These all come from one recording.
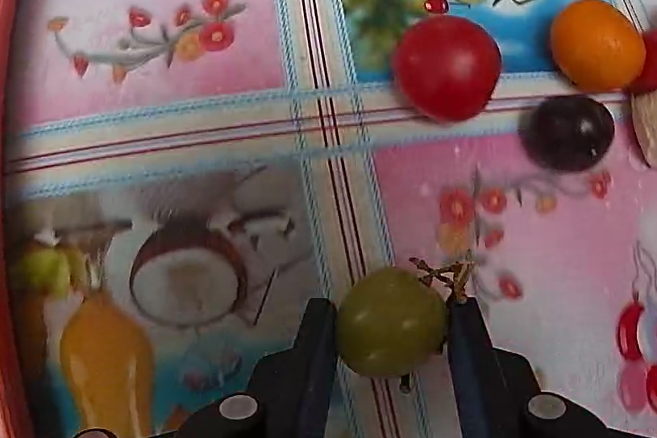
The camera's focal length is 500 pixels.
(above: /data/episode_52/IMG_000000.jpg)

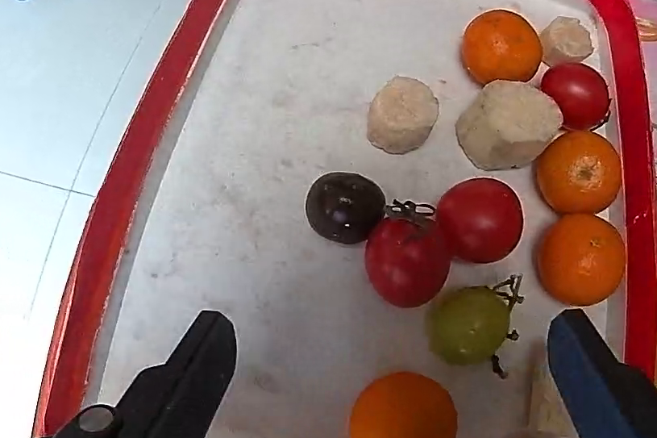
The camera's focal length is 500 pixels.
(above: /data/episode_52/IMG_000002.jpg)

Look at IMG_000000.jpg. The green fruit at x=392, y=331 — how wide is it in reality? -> 2.7 centimetres
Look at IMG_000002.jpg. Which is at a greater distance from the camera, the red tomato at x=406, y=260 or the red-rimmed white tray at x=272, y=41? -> the red-rimmed white tray
